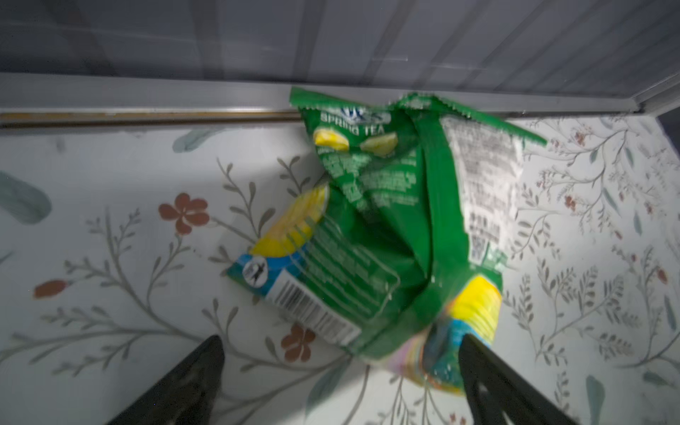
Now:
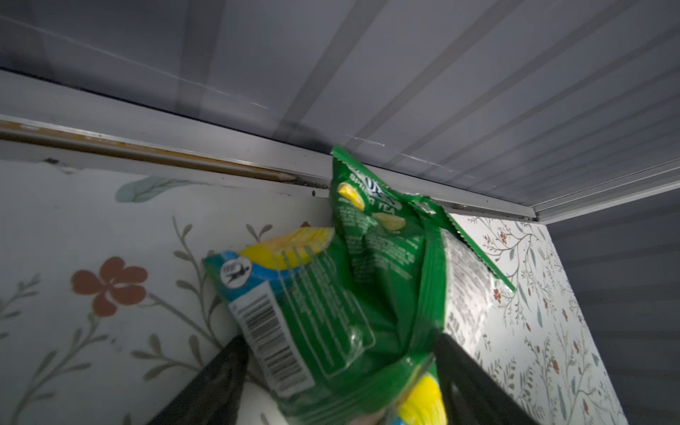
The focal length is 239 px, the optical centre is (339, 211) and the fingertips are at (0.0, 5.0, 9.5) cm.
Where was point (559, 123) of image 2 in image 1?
out of view
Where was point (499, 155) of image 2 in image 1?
[561, 32]
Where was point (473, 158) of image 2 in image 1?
[525, 47]
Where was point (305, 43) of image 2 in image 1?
out of view
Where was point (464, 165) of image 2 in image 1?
[516, 60]
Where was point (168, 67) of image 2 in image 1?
[186, 34]
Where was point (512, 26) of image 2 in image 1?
out of view
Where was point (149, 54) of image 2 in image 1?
[169, 26]
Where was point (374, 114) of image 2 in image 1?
[383, 28]
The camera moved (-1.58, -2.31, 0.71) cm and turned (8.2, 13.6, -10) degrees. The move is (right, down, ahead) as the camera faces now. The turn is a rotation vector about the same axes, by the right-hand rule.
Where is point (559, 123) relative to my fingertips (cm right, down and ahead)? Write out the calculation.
Same point in image 1: out of view, so can't triangulate
Depth: about 20.8 cm
Right of the camera: about 19.2 cm
Down from the camera: about -7.3 cm
Offset = (right, down, depth) - fingertips = (19.2, -7.3, 20.8) - (0.0, 5.0, 9.5) = (19.2, -12.3, 11.3) cm
Between the fingers? no
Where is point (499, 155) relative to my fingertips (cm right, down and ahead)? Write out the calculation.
Same point in image 1: (561, 32)
Lens distortion: small, but non-square pixels can throw off triangulation
Depth: about 24.7 cm
Right of the camera: about 16.5 cm
Down from the camera: about -5.5 cm
Offset = (right, down, depth) - fingertips = (16.5, -5.5, 24.7) - (0.0, 5.0, 9.5) = (16.5, -10.5, 15.2) cm
Between the fingers? no
